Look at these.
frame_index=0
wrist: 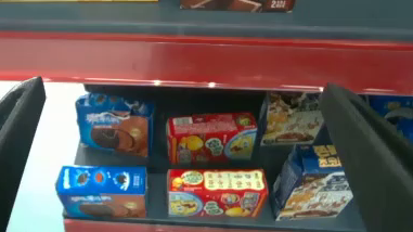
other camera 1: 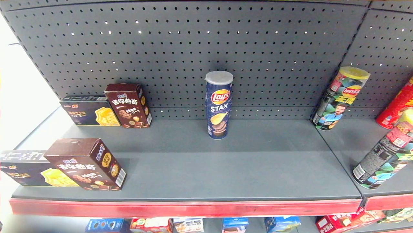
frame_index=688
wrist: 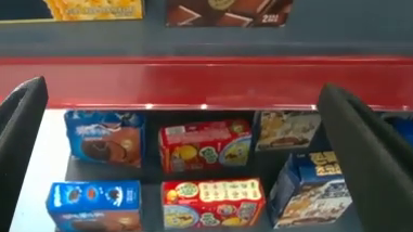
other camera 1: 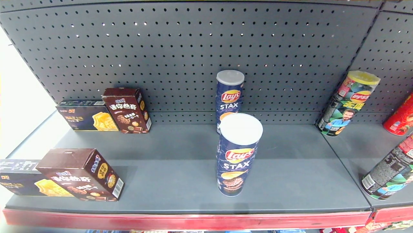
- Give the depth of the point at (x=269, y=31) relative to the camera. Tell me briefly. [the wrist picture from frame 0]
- The camera is 266 mm from the point at (x=269, y=31).
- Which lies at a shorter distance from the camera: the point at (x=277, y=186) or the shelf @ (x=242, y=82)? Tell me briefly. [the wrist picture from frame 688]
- The shelf @ (x=242, y=82) is closest.
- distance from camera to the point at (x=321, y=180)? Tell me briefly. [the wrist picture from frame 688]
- Maybe 489 mm.
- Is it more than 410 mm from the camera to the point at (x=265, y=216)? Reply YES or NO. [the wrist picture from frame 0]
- YES
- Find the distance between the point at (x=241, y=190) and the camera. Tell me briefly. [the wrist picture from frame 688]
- 543 mm from the camera.
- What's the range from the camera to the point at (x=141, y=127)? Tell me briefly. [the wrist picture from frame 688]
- I'd say 574 mm.
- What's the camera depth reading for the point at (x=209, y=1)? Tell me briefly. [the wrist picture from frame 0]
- The point at (x=209, y=1) sits about 268 mm away.
